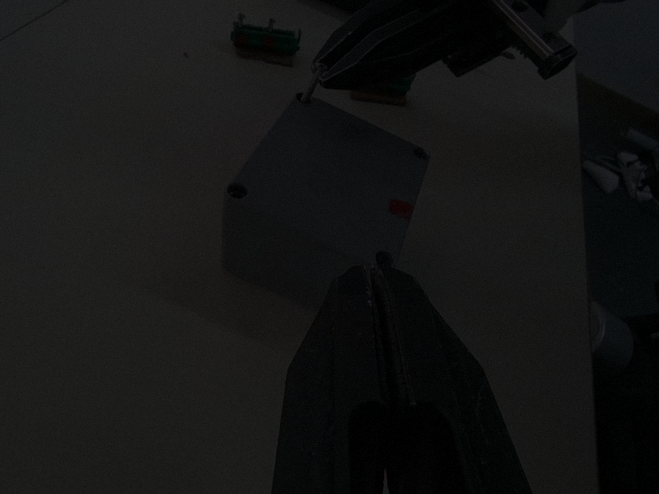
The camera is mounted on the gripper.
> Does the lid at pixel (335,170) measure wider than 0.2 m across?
no
